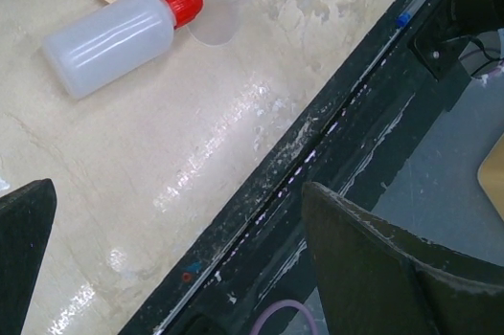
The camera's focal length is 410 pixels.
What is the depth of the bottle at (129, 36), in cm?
34.9
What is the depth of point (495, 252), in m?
0.586
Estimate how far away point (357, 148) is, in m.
0.496
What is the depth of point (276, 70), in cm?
46.2
